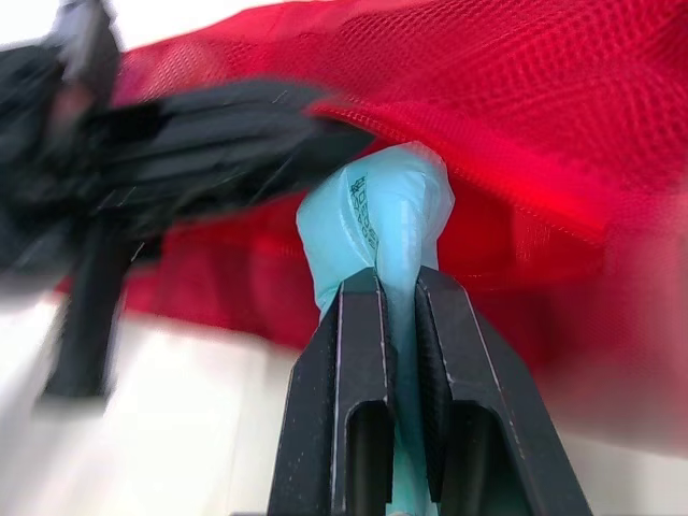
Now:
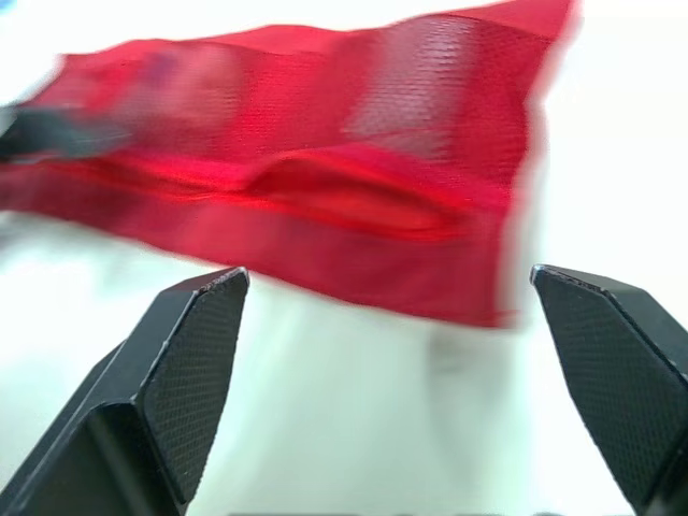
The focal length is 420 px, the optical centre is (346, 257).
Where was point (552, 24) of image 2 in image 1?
out of view
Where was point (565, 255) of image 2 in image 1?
out of view
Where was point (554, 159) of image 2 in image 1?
out of view
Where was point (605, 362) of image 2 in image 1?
on the gripper
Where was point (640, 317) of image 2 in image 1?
on the gripper
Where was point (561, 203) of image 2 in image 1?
out of view
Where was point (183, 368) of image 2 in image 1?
on the gripper
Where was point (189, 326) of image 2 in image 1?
on the gripper
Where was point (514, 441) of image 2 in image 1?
out of view
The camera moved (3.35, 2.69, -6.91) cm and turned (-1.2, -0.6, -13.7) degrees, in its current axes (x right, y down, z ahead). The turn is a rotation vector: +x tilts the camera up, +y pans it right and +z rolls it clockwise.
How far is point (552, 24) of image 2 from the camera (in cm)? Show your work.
In image 1: out of view, so can't triangulate
Depth ≈ 19.6 cm
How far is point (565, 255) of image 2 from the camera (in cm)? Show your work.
In image 1: out of view, so can't triangulate
Depth ≈ 14.9 cm
